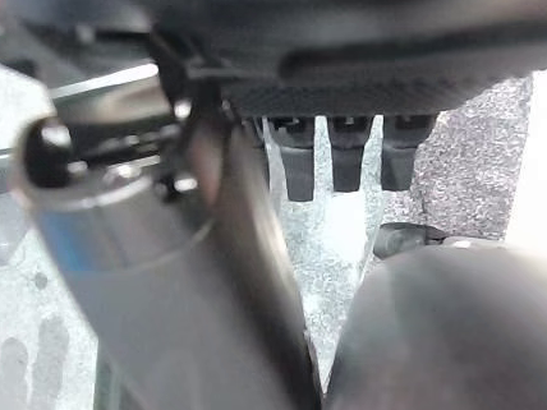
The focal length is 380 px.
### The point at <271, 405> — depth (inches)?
2.9 inches.

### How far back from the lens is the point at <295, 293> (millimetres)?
Around 78 millimetres.

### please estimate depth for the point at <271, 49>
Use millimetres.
That's 54 millimetres.

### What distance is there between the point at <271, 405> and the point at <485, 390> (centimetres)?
~3.9 centimetres

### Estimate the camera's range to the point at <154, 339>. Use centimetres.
6.3 centimetres or so.

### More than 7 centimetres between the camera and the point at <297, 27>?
no

